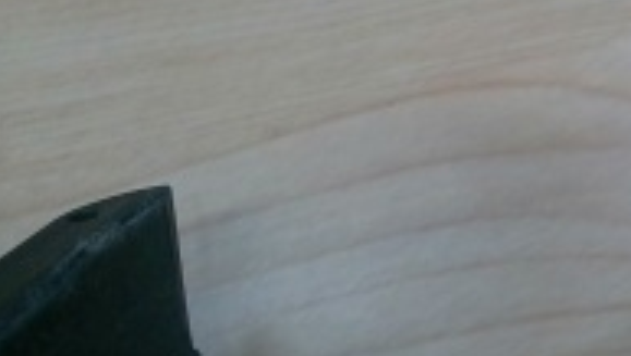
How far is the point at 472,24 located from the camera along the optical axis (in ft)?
0.43

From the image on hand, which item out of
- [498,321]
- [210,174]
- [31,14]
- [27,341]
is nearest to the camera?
[27,341]

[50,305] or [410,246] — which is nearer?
[50,305]

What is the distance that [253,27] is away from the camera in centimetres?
13.9

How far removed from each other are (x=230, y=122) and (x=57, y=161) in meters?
0.03

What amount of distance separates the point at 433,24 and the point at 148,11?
0.178 ft

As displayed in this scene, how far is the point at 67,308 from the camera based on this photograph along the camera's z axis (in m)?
0.07

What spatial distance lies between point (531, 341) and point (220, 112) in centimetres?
6.7

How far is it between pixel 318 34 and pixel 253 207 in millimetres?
37

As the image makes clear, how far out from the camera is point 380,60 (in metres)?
0.13

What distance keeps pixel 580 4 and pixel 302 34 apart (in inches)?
2.10

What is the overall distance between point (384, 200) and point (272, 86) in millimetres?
31

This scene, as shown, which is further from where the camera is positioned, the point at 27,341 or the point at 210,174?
the point at 210,174

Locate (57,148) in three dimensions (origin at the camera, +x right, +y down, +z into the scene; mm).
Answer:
(-43, -5, 133)

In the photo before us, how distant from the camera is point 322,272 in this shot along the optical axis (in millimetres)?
113

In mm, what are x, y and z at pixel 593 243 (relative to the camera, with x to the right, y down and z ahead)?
(44, 10, 107)

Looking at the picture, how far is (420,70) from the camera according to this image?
0.423 feet

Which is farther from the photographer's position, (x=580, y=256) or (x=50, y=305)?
(x=580, y=256)

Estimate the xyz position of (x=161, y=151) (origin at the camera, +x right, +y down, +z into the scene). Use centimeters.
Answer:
(-2.5, -0.4, 12.9)

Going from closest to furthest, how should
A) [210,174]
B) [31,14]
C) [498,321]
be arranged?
1. [498,321]
2. [210,174]
3. [31,14]

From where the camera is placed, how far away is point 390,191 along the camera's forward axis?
0.12m

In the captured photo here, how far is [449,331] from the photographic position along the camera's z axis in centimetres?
10.5

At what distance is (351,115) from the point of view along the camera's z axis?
0.13 m
